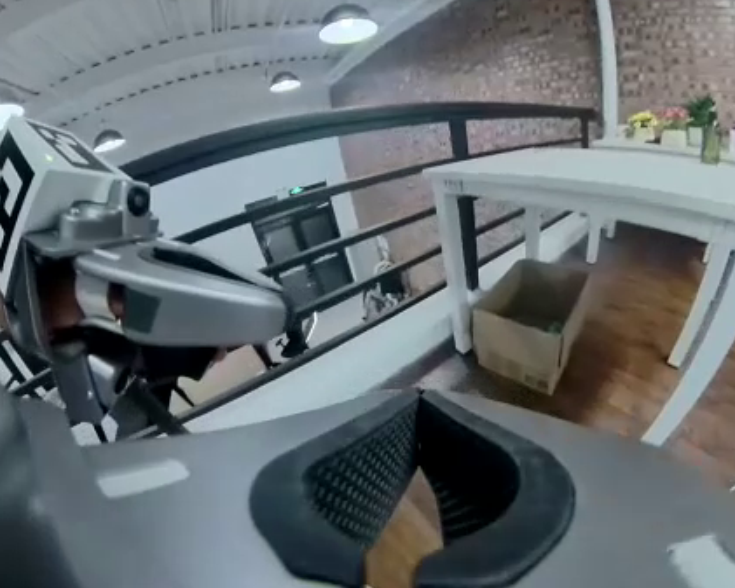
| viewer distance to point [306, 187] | 572.4 cm. |
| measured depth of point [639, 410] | 54.7 cm. |
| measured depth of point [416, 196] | 393.7 cm. |
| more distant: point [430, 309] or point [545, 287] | Point [430, 309]. |
